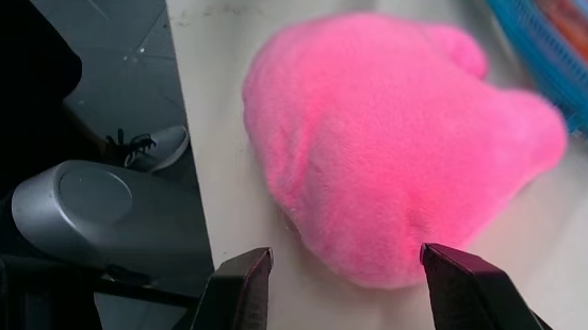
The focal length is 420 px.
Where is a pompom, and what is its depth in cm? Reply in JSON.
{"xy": [394, 145], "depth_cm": 11.1}
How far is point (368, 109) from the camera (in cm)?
11.2
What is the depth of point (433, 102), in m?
0.113
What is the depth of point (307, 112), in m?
0.117
